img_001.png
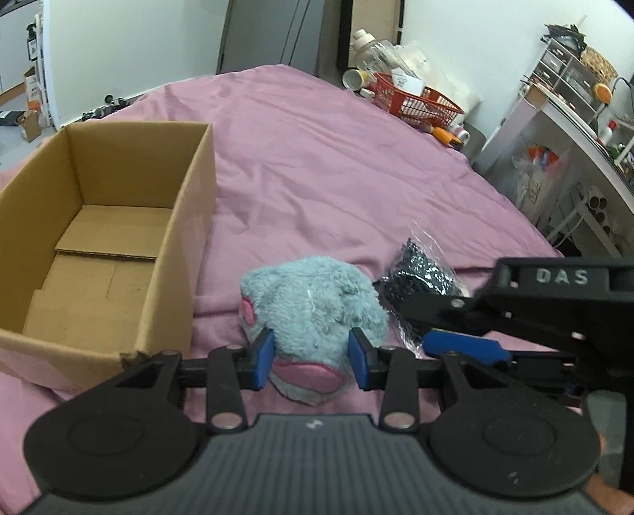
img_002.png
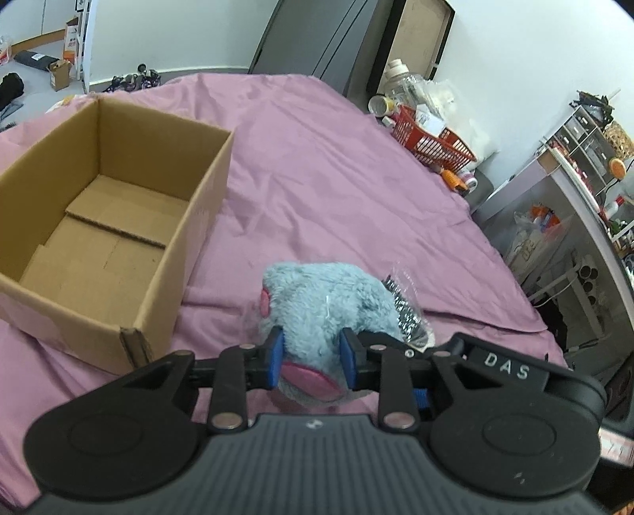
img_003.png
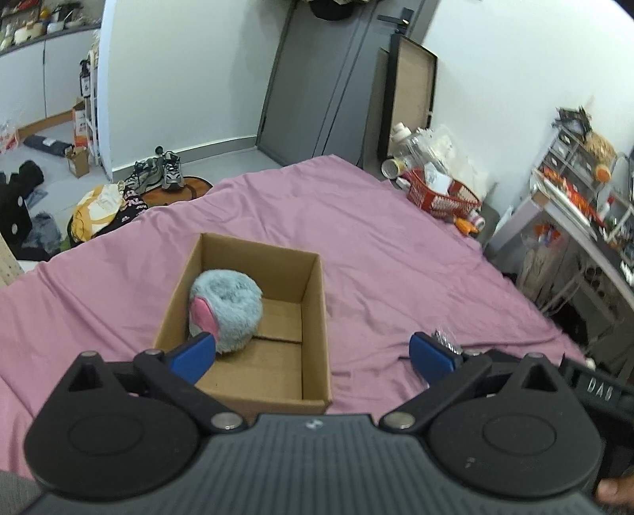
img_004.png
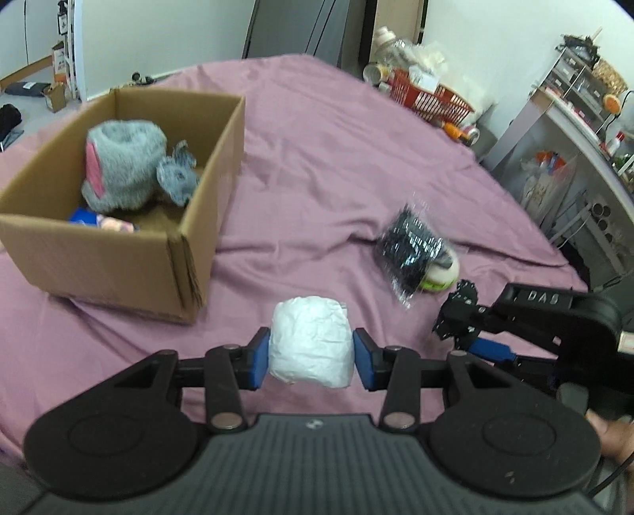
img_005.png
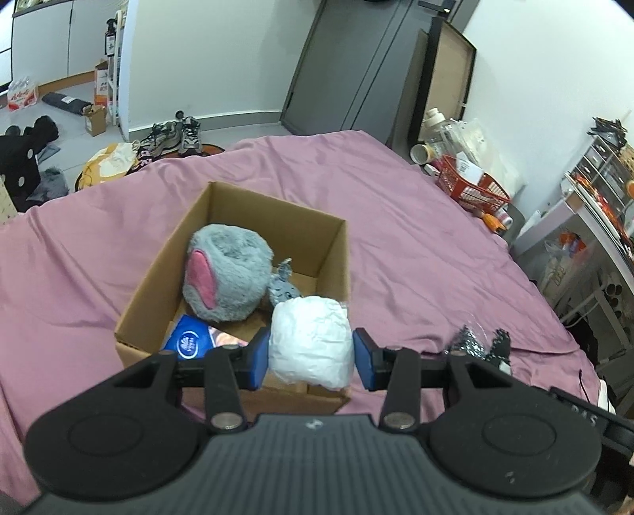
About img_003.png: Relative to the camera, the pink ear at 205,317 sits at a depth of 292 millimeters.
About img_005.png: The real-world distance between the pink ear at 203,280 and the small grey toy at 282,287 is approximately 78 millimeters.
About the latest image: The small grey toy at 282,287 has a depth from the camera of 284 millimeters.
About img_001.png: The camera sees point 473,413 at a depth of 56 millimeters.
